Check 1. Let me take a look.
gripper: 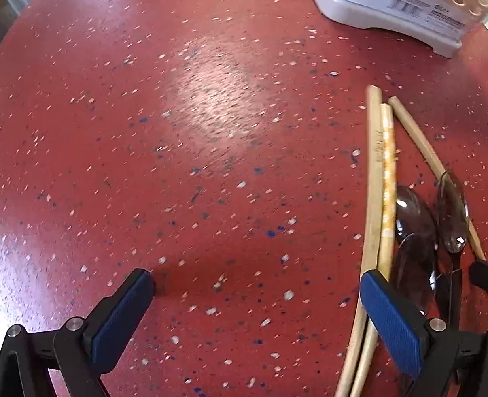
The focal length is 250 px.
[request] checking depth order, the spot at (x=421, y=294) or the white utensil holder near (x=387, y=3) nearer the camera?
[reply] the spot at (x=421, y=294)
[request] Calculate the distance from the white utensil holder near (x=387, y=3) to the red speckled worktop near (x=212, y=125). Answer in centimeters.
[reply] 14.0 centimetres
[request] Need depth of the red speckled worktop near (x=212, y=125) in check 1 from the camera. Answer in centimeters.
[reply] 9.9 centimetres
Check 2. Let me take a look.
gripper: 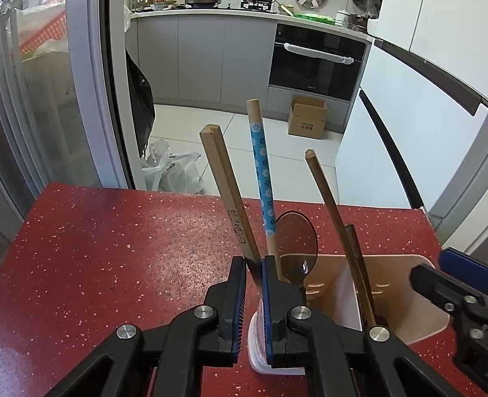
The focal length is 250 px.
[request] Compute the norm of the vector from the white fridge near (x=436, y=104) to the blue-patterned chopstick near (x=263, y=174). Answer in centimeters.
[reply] 57.0 centimetres
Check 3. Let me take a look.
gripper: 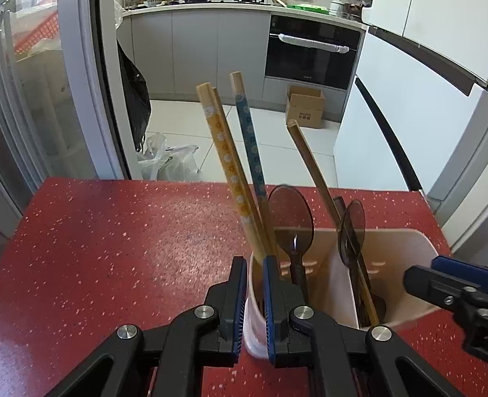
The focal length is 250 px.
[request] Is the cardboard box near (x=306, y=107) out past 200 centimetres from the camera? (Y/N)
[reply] N
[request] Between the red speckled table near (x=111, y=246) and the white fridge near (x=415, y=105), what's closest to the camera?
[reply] the red speckled table
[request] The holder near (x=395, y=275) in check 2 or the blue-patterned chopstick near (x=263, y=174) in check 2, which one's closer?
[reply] the blue-patterned chopstick
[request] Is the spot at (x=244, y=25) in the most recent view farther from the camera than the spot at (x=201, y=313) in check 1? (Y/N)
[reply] Y
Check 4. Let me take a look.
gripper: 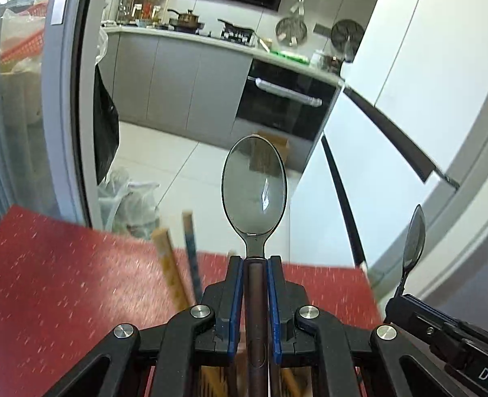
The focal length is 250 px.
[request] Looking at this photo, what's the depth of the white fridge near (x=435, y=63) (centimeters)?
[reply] 39.2 centimetres
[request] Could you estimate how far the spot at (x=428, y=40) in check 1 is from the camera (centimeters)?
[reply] 11.3 centimetres
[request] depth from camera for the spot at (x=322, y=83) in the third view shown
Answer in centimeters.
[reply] 154.0 centimetres
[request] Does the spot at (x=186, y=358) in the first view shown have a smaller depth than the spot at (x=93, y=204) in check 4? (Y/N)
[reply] Y
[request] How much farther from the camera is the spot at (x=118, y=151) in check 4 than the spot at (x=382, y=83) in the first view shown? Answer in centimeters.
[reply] 141.0 centimetres
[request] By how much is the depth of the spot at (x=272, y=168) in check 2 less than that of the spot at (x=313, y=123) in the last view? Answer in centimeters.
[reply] 28.3 centimetres
